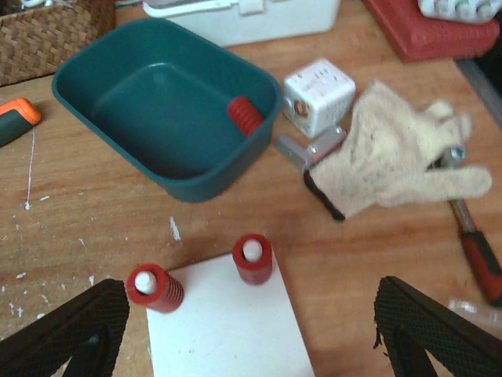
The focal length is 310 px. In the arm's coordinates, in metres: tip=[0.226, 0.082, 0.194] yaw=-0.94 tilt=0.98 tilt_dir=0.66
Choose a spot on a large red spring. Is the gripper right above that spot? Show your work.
Large red spring: pixel (241, 110)
Going straight down, the gripper lands at: (263, 333)
Gap right in the image ≈ -0.020 m
Gap up in the image ≈ 0.225 m
Image right, in the arm's axes = (cos(yaw), sin(yaw)) = (cos(-0.94), sin(-0.94)) = (0.590, -0.808)
Image up, in the arm's axes = (-sin(yaw), cos(yaw)) = (0.808, 0.590)
Move = gap right * image right + gap up * image up = -0.020 * (0.590, -0.808) + 0.225 * (0.808, 0.590) = (0.170, 0.149) m
Target = tip + move = (0.226, 0.082) + (0.170, 0.149) = (0.396, 0.231) m
Length of the move = sqrt(0.170^2 + 0.149^2) = 0.226 m
Lined up (within 0.02 m)? 0.226 >= 0.02, so no
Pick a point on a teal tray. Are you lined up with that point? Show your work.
Teal tray: pixel (152, 86)
Going straight down, the gripper lands at: (263, 333)
Gap right in the image ≈ -0.142 m
Gap up in the image ≈ 0.298 m
Image right, in the arm's axes = (cos(yaw), sin(yaw)) = (cos(-0.94), sin(-0.94)) = (0.590, -0.808)
Image up, in the arm's axes = (-sin(yaw), cos(yaw)) = (0.808, 0.590)
Move = gap right * image right + gap up * image up = -0.142 * (0.590, -0.808) + 0.298 * (0.808, 0.590) = (0.157, 0.291) m
Target = tip + move = (0.226, 0.082) + (0.157, 0.291) = (0.383, 0.373) m
Length of the move = sqrt(0.157^2 + 0.291^2) = 0.331 m
Lined up (within 0.02 m)? 0.331 >= 0.02, so no
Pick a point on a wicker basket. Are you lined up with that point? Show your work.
Wicker basket: pixel (39, 37)
Going straight down, the gripper lands at: (263, 333)
Gap right in the image ≈ -0.273 m
Gap up in the image ≈ 0.331 m
Image right, in the arm's axes = (cos(yaw), sin(yaw)) = (cos(-0.94), sin(-0.94)) = (0.590, -0.808)
Image up, in the arm's axes = (-sin(yaw), cos(yaw)) = (0.808, 0.590)
Move = gap right * image right + gap up * image up = -0.273 * (0.590, -0.808) + 0.331 * (0.808, 0.590) = (0.106, 0.416) m
Target = tip + move = (0.226, 0.082) + (0.106, 0.416) = (0.332, 0.498) m
Length of the move = sqrt(0.106^2 + 0.416^2) = 0.429 m
Lined up (within 0.02 m)? 0.429 >= 0.02, so no
